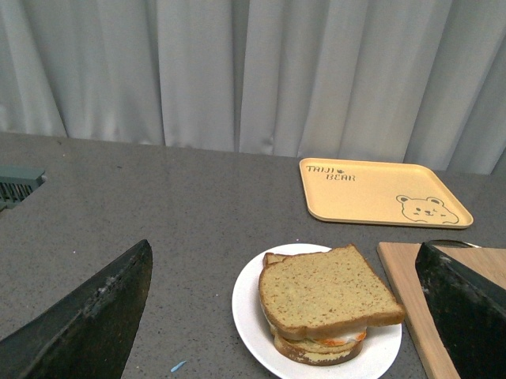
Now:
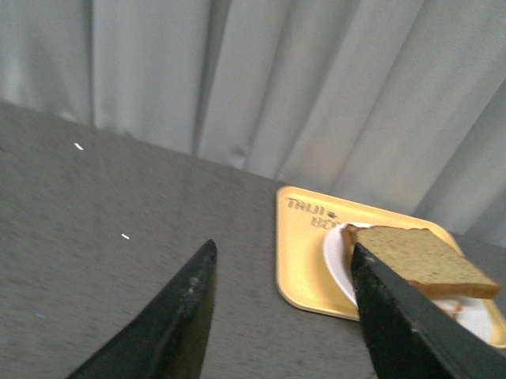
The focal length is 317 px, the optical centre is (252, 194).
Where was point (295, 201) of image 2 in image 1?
[312, 167]
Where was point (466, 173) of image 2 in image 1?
[433, 122]
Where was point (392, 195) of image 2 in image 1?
[383, 150]
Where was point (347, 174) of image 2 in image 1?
[346, 142]
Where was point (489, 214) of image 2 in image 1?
[461, 150]
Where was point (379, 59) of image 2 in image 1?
[346, 59]
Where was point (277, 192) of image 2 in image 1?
[299, 164]
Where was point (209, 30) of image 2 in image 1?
[233, 65]
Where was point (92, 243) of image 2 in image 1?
[192, 206]
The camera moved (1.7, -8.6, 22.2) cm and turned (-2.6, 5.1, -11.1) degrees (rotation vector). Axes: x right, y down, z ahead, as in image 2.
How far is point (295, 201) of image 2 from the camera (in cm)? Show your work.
Match in image 1: (312, 167)
Lens distortion: small
Corrected for the turn = (312, 167) rotated by (2.6, -5.1, 11.1) degrees = (289, 162)
Shift in y = 162 - 201 = -39 px
Pixels from centre = 162 - 194 = -32 px
Depth = (focal length · move down - pixels from centre · move ahead) / shift = (317 · (-8.6) - (-32) · 22.2) / (-39) = (-2726.2 - (-710.4)) / (-39) = -2015.8 / (-39) = 51.7 cm
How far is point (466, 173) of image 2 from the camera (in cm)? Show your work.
Match in image 1: (433, 122)
Lens distortion: small
Corrected for the turn = (433, 122) rotated by (2.6, -5.1, 11.1) degrees = (410, 143)
Shift in x = 410 - 466 = -56 px
Pixels from centre = 410 - 252 = 158 px
Depth = (focal length · move right - pixels from centre · move ahead) / shift = (317 · 1.7 - 158 · 22.2) / (-56) = (538.9 - 3507.6) / (-56) = -2968.7 / (-56) = 53.0 cm
